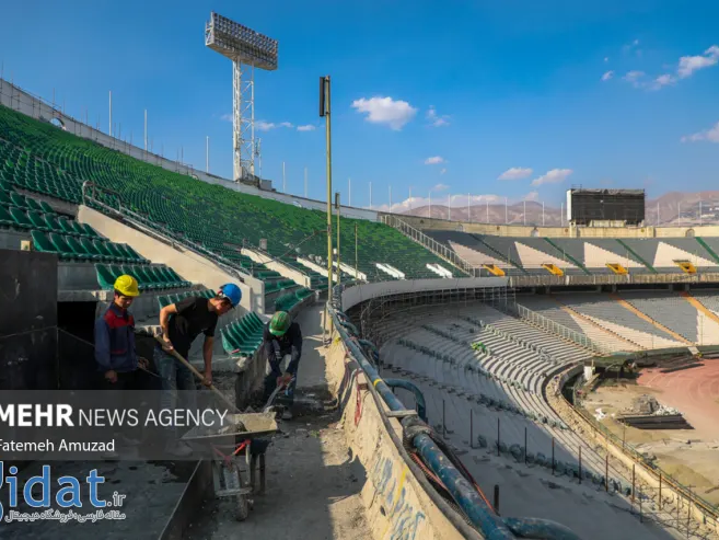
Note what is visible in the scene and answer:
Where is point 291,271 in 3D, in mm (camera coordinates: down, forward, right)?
(46, 21188, -2789)

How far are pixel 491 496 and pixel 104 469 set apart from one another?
6.77 metres

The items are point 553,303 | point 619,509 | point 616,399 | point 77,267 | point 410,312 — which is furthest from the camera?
point 553,303

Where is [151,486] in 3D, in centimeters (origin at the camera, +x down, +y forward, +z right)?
(171, 405, -164)

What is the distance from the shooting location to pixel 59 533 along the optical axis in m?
3.36

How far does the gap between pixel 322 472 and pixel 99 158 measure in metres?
26.7

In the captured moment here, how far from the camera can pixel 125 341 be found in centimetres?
462

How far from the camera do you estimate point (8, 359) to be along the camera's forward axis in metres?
4.17

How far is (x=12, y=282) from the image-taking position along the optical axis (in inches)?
172

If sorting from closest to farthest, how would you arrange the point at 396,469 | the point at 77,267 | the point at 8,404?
1. the point at 396,469
2. the point at 8,404
3. the point at 77,267

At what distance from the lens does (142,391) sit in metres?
4.99

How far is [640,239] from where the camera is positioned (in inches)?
1973

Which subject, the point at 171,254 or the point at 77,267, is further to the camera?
the point at 171,254

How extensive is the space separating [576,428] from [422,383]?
5858mm

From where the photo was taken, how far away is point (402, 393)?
47.3 feet

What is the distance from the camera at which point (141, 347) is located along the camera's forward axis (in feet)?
17.9

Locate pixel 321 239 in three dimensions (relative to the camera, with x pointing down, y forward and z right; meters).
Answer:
(-2.07, 34.80, -2.59)

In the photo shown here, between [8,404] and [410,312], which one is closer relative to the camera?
[8,404]

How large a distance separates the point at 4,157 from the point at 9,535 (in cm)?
1550

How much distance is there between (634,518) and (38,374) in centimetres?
1043

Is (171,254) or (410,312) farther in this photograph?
(410,312)

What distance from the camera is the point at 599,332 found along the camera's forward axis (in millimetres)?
35088

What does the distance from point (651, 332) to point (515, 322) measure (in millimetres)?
10235
